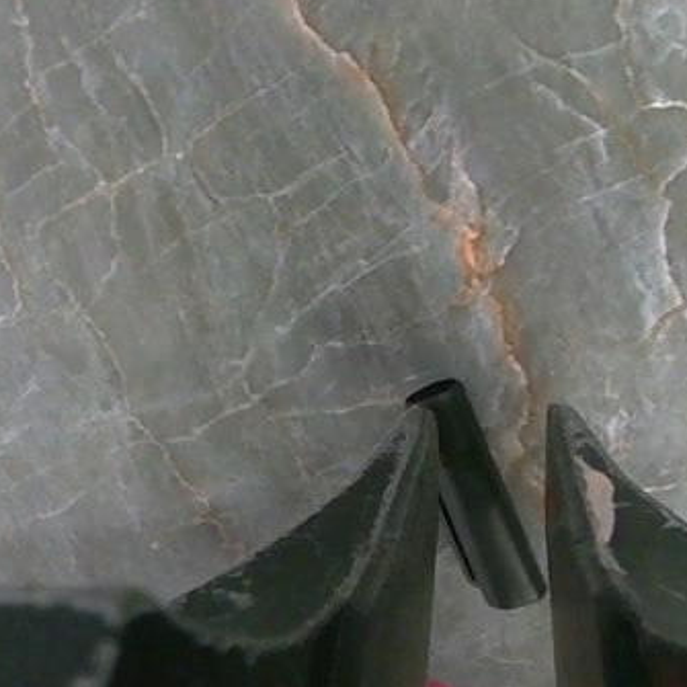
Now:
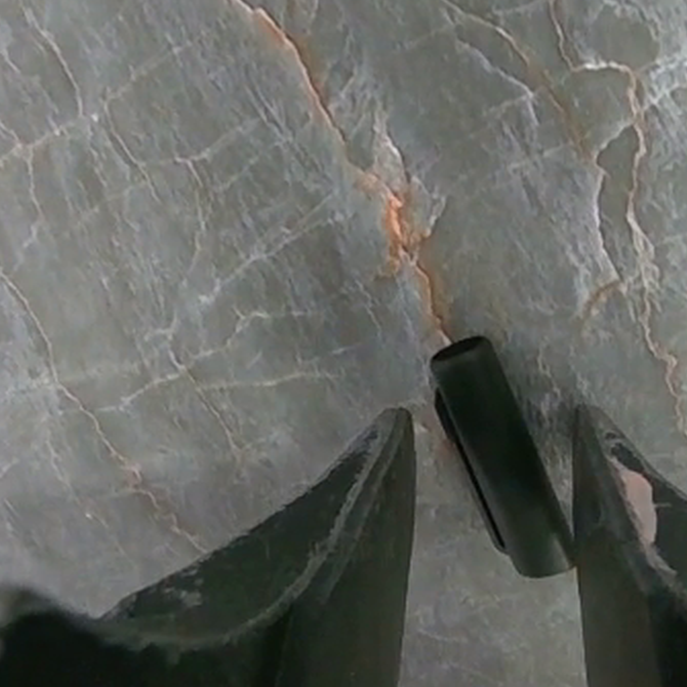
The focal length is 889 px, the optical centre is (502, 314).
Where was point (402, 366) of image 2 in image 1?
[473, 391]
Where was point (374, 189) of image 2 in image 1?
[450, 222]
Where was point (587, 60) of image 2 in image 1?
[655, 99]
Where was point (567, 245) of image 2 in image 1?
[634, 272]
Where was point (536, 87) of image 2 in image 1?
[607, 124]
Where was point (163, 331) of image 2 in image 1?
[237, 361]
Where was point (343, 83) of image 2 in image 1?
[422, 122]
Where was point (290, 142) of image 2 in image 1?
[369, 178]
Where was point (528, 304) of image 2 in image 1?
[596, 330]
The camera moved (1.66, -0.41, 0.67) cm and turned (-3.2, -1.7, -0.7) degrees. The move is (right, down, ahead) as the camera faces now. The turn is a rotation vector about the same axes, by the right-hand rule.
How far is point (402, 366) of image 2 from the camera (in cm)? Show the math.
Match in image 1: (473, 391)
Lens distortion: small
Without the rotation = (473, 391) rotated by (3.2, 1.7, 0.7) degrees = (499, 341)
Disparity in x = 499 - 402 = 97 px
Pixels from centre = 499 - 502 = -3 px
Depth = (focal length * move right - pixels from centre * move ahead) / disparity = (889 * 1.66 - (-3) * 0.67) / 97 = (1475.74 - (-2.01)) / 97 = 1477.75 / 97 = 15.2 cm
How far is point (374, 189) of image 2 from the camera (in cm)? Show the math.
Match in image 1: (450, 222)
Lens distortion: small
Without the rotation = (450, 222) rotated by (3.2, 1.7, 0.7) degrees = (478, 171)
Disparity in x = 478 - 374 = 104 px
Pixels from centre = 478 - 502 = -24 px
Depth = (focal length * move right - pixels from centre * move ahead) / disparity = (889 * 1.66 - (-24) * 0.67) / 104 = (1475.74 - (-16.08)) / 104 = 1491.82 / 104 = 14.3 cm
